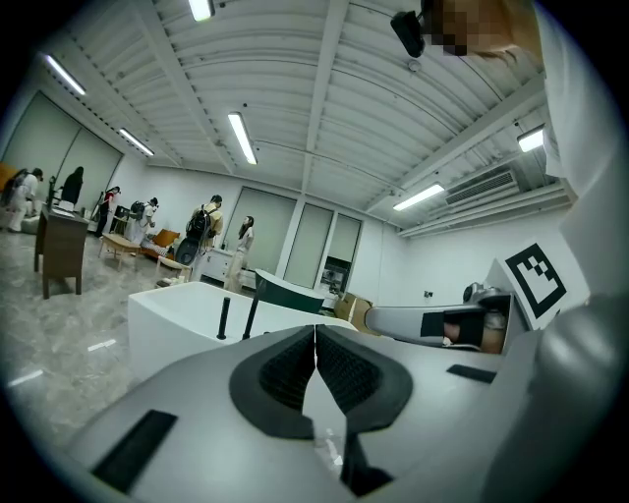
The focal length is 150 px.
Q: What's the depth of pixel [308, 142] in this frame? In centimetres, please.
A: 190.8 cm
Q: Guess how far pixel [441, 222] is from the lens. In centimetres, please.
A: 244.8 cm
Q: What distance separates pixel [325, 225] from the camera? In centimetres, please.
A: 376.8 cm
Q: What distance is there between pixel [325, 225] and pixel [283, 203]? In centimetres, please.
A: 123.4 cm
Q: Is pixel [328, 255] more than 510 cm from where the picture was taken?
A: Nope
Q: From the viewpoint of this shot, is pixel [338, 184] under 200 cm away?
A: Nope
